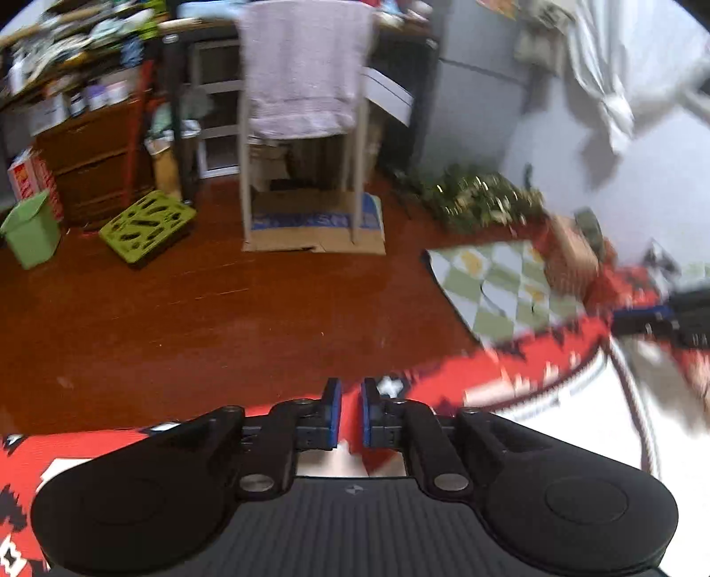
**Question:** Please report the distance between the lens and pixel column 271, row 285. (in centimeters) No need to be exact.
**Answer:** 93

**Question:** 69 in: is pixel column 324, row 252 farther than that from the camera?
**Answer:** No

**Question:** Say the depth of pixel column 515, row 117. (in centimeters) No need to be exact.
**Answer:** 122

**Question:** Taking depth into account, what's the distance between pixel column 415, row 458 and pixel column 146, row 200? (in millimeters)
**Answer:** 1338

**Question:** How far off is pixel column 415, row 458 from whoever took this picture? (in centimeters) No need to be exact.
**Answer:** 7

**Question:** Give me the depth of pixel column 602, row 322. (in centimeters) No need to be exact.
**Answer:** 25

